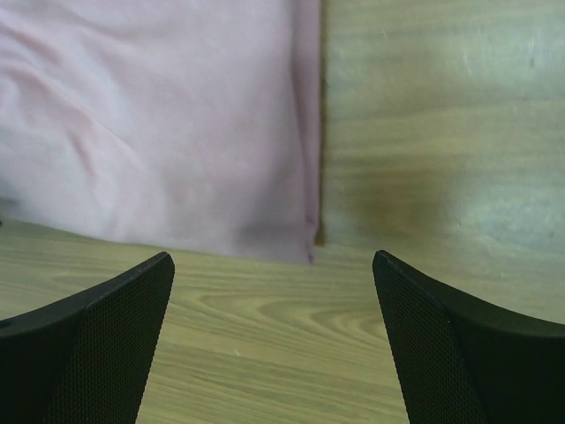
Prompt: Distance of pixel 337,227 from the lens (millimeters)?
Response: approximately 189 mm

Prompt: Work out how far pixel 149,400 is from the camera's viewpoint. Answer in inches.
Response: approximately 11.9 in

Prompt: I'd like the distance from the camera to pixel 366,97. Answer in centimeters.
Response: approximately 16.2 cm

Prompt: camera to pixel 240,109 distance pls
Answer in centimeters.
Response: approximately 17.3 cm

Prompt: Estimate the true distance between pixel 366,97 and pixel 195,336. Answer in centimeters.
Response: approximately 20.2 cm

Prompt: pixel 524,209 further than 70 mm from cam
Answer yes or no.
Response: yes

